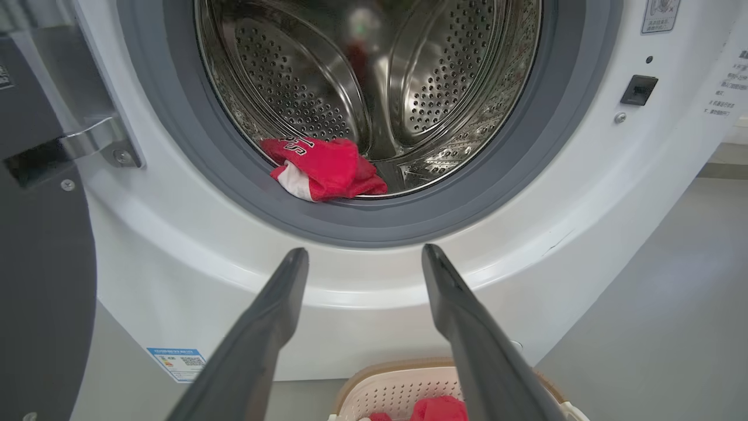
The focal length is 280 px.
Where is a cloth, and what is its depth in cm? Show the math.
Pixel: (323, 173)
Edge pixels: (322, 140), (324, 200)
Apparent size = √((324 - 322)² + (200 - 140)²) = 60 px
Actual size ≈ 6.5 cm
Distance from the camera = focal length · actual size / apparent size = 280 · 6.5 / 60 = 30.3 cm
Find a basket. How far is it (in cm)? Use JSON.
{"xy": [385, 389], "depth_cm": 36.3}
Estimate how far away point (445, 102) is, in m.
0.53
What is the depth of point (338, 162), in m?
0.30
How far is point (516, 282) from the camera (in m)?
0.31
